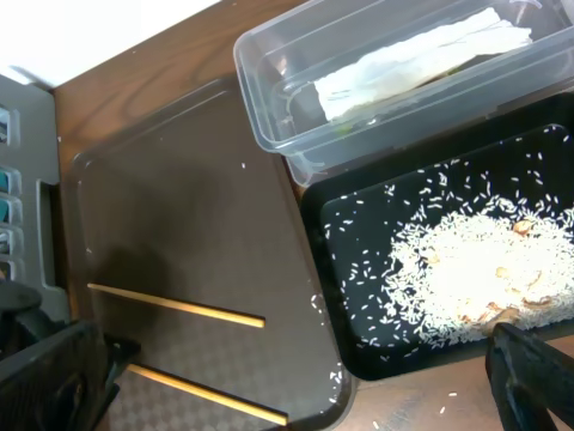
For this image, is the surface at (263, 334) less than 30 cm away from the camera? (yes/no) No.
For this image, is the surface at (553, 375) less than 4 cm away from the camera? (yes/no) No.
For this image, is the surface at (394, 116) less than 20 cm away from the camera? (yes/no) No.
